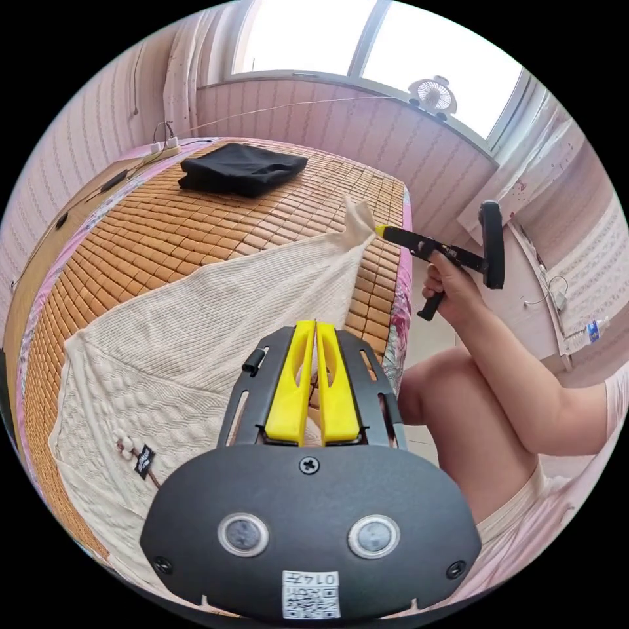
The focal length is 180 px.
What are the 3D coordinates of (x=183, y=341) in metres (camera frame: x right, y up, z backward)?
(-0.185, -0.027, -0.215)

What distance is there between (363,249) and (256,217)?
0.769ft

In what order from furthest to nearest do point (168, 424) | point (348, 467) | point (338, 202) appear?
point (338, 202), point (168, 424), point (348, 467)

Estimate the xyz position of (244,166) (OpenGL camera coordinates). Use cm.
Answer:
(-19.6, 41.5, -36.6)

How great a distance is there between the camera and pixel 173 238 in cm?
29.0

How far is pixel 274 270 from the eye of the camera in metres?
0.290

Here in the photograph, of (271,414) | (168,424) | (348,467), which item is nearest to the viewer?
(348,467)

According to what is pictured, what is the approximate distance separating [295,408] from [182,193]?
60.4 centimetres

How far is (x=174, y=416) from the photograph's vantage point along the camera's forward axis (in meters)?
0.173

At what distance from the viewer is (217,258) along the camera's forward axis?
0.285 metres

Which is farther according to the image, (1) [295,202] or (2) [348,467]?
(1) [295,202]

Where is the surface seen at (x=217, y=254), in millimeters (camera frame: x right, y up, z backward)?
(-180, 120, -289)

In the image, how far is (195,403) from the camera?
0.188 m

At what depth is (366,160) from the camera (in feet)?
3.194

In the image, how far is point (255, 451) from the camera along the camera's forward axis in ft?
0.157

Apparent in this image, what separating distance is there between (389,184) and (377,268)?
1.634 feet

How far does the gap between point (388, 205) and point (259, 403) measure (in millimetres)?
612

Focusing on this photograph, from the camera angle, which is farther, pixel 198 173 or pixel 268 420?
pixel 198 173

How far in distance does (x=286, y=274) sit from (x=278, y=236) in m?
0.101

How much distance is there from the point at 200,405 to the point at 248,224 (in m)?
0.337

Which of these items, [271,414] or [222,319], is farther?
[222,319]

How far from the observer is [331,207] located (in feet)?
1.322

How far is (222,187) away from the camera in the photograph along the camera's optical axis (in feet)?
1.161
